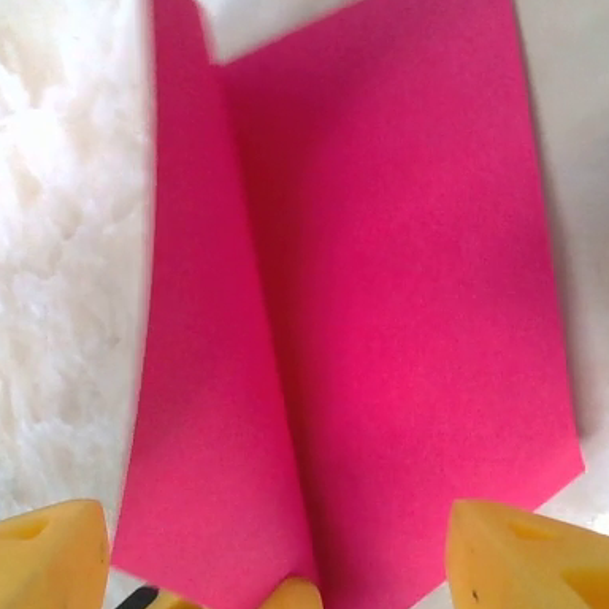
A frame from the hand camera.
**Question:** left/right distance from the fingertips to the pink paper sheet at column 403, row 302
[A] left: 2.9 centimeters
[B] right: 2.9 centimeters
**Answer:** [B]

**Question:** would 3 centimeters of forward travel leave the gripper short of the pink paper sheet at column 403, row 302
[A] No
[B] Yes
**Answer:** [B]

